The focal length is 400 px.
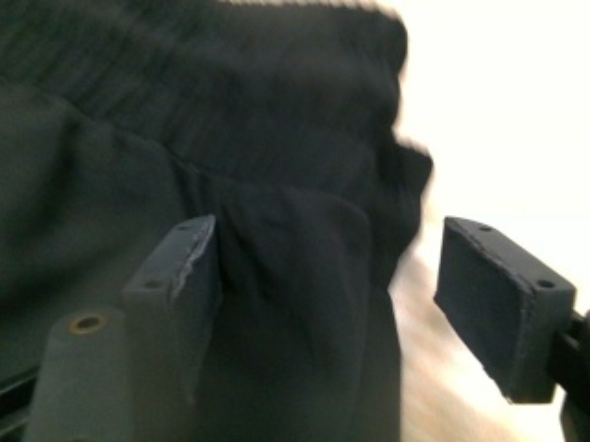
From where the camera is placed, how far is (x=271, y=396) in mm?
95

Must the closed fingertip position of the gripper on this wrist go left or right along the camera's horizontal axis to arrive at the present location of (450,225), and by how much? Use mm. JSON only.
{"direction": "right", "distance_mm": 27}

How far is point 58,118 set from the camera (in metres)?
0.15

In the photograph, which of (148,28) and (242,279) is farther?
(148,28)

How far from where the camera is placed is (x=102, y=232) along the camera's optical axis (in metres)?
0.13

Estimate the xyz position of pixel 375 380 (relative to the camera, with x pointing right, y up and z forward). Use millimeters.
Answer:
(19, -38, 96)

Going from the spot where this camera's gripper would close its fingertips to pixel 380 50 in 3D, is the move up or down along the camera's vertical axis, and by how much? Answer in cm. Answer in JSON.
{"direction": "up", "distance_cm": 7.2}

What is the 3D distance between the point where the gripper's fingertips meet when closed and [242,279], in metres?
0.03

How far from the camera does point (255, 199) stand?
0.12m

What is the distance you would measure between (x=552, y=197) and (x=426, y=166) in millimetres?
45

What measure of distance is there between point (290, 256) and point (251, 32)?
98mm

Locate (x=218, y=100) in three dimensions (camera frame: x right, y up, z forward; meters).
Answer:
(-0.028, 0.044, 0.147)

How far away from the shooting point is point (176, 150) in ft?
0.46

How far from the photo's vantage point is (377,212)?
0.12 metres

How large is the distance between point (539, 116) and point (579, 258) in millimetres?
55

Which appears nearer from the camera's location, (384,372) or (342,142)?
(384,372)

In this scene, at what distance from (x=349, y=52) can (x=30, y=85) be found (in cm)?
12.5

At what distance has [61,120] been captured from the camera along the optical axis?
0.15 m

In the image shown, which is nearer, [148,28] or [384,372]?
[384,372]

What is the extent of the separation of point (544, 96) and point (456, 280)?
10.6 centimetres

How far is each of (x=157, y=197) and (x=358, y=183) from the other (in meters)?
0.07

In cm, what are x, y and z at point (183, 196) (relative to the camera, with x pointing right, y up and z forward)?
(-3.6, 0.8, 13.1)

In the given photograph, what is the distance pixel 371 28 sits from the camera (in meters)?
0.16

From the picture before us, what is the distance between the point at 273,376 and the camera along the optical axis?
0.10 metres

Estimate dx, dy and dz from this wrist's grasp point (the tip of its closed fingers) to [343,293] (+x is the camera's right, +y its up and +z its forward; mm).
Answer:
(3, -12, -10)
